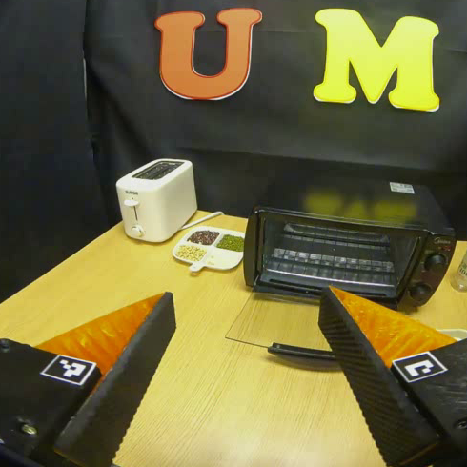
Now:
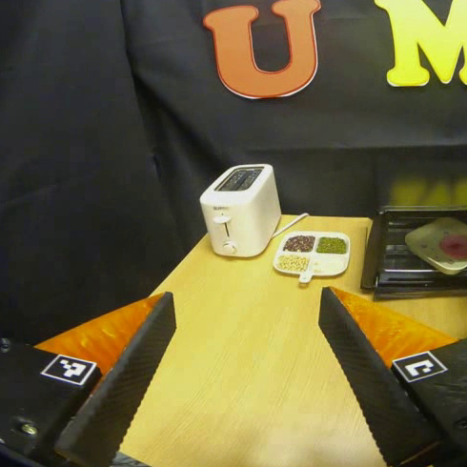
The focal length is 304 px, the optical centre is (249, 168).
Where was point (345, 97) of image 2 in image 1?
[272, 107]
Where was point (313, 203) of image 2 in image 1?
[228, 203]
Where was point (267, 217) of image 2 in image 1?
[176, 208]
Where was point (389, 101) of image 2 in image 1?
[313, 114]
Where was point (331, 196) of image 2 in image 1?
[246, 199]
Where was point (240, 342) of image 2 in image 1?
hidden
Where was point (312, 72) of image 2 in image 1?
[242, 80]
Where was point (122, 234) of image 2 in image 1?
[53, 212]
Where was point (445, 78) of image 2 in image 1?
[373, 98]
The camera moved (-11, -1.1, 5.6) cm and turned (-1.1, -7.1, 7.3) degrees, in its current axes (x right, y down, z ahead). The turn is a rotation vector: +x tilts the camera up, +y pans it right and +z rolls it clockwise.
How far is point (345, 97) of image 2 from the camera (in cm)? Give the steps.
Match in image 1: (272, 107)
Lens distortion: too large to triangulate
Depth by eye ≈ 70.4 cm
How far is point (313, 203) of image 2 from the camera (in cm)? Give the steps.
Match in image 1: (228, 203)
Lens distortion: too large to triangulate
Depth by eye ≈ 80.9 cm
